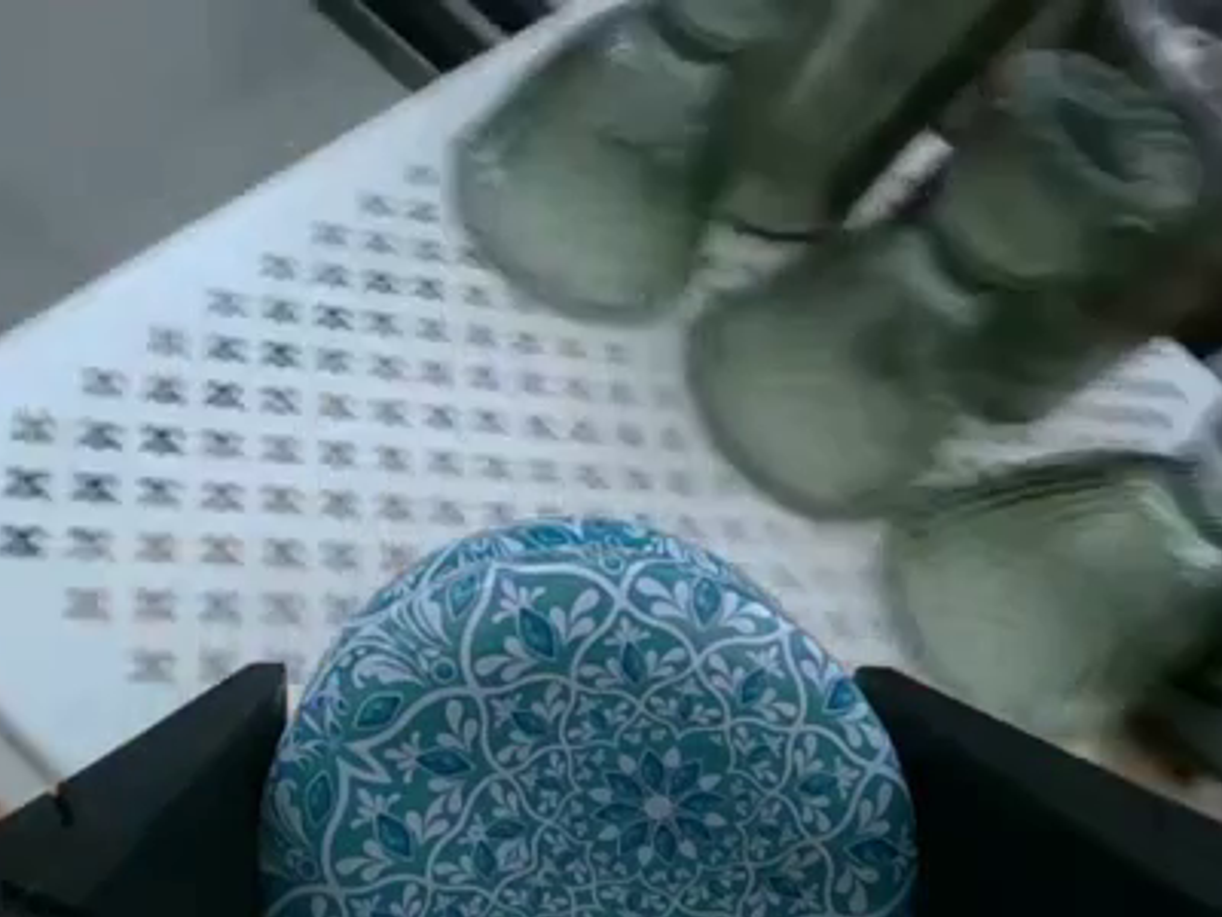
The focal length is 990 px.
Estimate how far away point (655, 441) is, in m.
0.228
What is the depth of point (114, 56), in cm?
153.8
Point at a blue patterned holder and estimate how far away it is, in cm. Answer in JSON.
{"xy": [588, 857], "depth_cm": 8.4}
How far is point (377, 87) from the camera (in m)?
1.693
